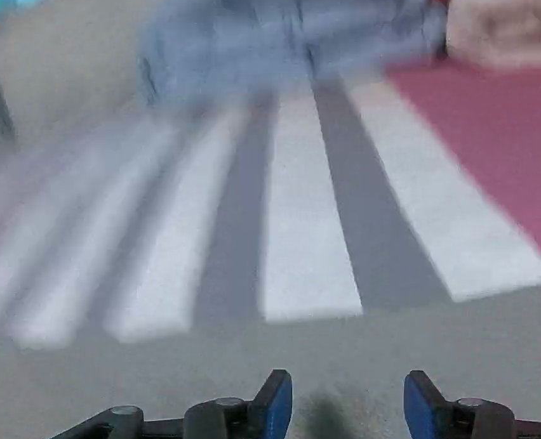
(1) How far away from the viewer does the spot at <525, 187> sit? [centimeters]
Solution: Roughly 30.7 cm
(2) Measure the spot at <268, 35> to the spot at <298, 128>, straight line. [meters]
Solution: Roughly 0.324 m
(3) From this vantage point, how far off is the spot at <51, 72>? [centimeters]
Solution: Roughly 162.3 cm
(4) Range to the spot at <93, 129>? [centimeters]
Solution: Roughly 89.9 cm
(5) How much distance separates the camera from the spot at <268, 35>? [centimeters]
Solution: Roughly 76.7 cm
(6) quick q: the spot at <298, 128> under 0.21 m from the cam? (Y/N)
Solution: N
